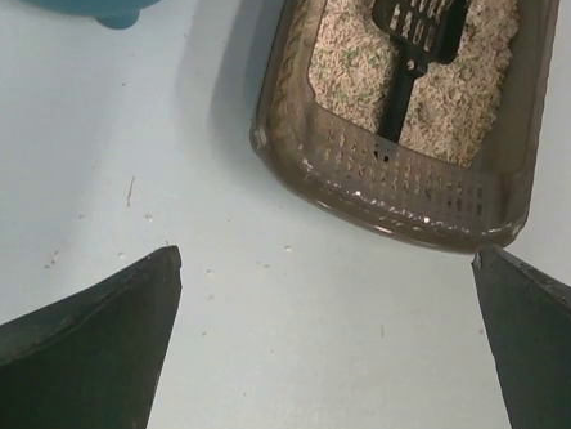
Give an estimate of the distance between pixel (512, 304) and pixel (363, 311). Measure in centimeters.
Around 33.0 centimetres, point to point.
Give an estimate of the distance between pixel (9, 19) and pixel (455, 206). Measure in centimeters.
Around 38.3 centimetres, point to point.
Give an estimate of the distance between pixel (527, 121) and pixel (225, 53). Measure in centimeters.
Around 28.5 centimetres, point to point.
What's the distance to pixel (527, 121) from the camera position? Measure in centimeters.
That's 44.5 centimetres.
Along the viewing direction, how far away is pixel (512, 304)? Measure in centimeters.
Its depth is about 11.4 centimetres.
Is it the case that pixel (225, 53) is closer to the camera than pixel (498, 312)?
nope
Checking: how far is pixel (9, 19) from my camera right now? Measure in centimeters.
I'd say 39.9 centimetres.
